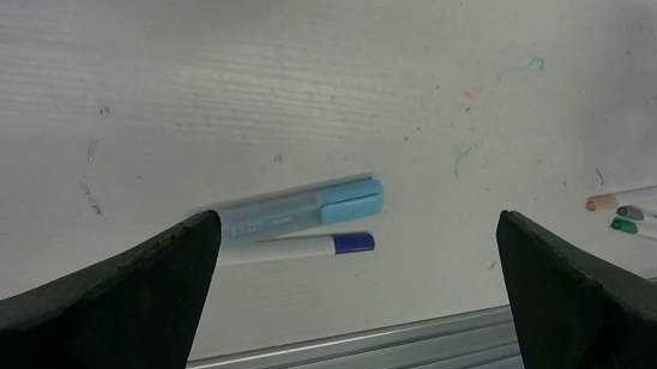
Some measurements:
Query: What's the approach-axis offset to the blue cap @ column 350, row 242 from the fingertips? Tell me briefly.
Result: Around 78 mm to go.
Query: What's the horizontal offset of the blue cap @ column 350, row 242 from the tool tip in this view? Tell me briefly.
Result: About 19 mm to the left, I think.
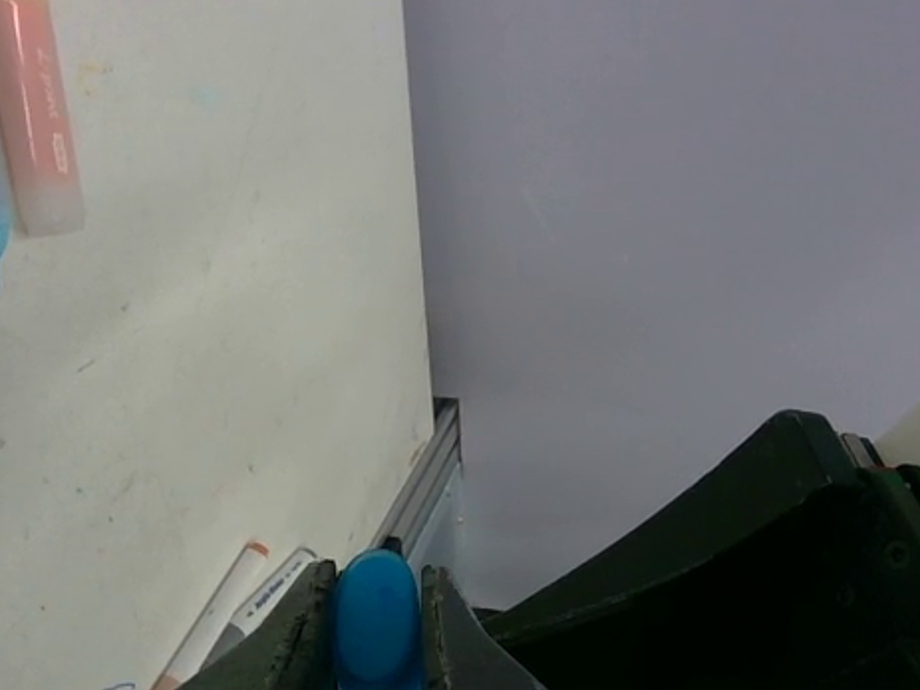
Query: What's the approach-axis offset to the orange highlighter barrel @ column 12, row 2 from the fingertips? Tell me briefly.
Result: Around 180 mm to go.
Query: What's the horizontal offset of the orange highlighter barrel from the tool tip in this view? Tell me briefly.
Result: About 121 mm to the left, I think.
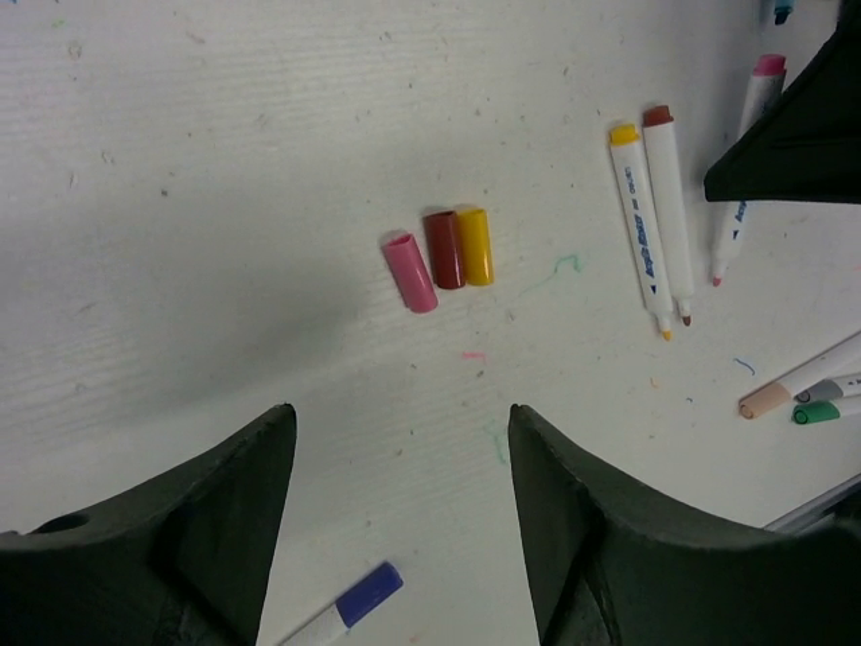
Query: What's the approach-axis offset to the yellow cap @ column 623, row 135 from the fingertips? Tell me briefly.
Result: Around 133 mm to go.
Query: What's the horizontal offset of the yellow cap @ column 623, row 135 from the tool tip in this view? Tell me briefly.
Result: About 90 mm to the right, I think.
